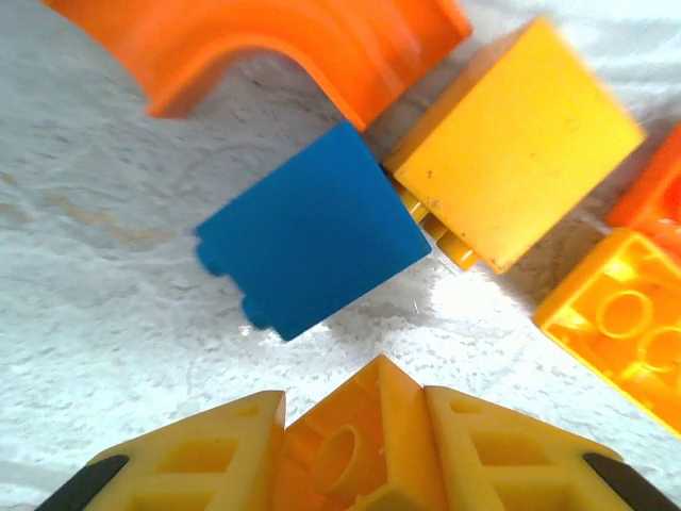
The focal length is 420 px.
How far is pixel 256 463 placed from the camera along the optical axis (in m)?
0.062

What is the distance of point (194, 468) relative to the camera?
0.070 metres

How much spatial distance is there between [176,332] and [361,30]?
97 mm

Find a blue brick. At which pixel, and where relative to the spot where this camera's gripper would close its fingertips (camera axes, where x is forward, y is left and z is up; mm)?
[313, 228], offset (-9, 8, 41)

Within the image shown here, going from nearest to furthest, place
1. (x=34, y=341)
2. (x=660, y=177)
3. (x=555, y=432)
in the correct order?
(x=555, y=432) → (x=660, y=177) → (x=34, y=341)

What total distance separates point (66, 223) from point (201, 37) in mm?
65

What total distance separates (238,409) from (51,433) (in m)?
0.099

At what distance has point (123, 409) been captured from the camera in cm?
13.3

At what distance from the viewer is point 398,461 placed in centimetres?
6.5

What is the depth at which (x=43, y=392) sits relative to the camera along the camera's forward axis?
0.131 meters

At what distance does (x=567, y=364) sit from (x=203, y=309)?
11.4 cm

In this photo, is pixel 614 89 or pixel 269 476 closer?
pixel 269 476

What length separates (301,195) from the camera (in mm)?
82

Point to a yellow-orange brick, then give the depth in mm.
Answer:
[355, 447], 74 mm

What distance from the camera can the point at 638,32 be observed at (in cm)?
10.3

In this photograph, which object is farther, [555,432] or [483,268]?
[483,268]

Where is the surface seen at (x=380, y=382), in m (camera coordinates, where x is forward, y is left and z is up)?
(0.085, -0.007, -0.026)

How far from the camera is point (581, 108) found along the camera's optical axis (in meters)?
0.079

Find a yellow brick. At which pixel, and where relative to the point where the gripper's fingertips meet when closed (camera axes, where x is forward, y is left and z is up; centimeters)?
(512, 144), offset (-1.3, -3.1, 5.7)

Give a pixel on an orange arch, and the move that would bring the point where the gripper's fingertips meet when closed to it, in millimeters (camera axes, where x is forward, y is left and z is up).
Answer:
(288, 43), offset (-4, 13, 81)

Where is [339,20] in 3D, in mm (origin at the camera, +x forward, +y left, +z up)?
(90, 1, 51)
